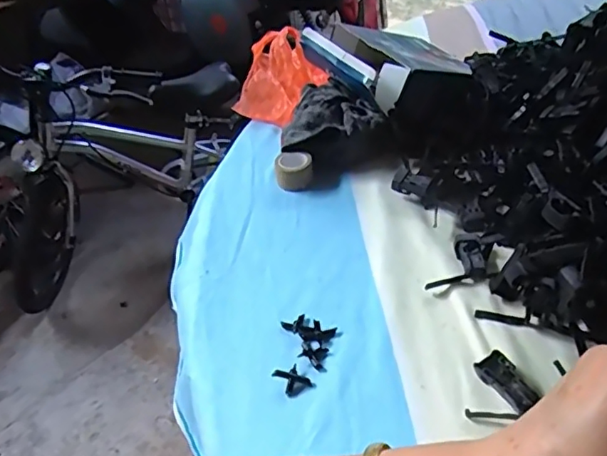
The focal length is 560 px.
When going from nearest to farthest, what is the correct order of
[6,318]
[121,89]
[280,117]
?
[280,117] < [121,89] < [6,318]

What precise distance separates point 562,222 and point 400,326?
0.454 ft

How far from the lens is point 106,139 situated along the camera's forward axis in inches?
59.38

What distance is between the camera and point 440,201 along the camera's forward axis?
1.678 feet

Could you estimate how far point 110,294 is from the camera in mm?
1748

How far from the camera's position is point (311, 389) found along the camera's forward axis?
0.386 metres

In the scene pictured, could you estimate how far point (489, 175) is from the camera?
52.1 centimetres

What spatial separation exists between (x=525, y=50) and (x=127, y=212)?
163.3 cm

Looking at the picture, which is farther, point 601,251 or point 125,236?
point 125,236

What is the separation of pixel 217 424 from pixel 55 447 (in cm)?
117.6

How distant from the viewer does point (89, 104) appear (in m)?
2.727

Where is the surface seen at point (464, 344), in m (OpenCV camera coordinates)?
(0.114, 0.082, 0.396)

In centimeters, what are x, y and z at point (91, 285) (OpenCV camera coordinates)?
(-67.6, 18.3, 178.5)

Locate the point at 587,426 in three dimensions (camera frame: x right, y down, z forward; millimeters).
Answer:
(102, 71, 201)

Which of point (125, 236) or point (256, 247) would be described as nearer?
point (256, 247)

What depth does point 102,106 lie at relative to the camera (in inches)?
107.00

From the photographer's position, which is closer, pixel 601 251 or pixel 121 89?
pixel 601 251

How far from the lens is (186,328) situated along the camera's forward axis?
0.455m

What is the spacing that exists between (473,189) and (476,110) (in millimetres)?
100

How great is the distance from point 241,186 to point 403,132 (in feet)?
0.572

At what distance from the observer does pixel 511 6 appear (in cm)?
89.7

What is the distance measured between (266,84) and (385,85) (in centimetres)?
18.0

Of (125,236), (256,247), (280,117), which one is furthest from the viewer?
(125,236)
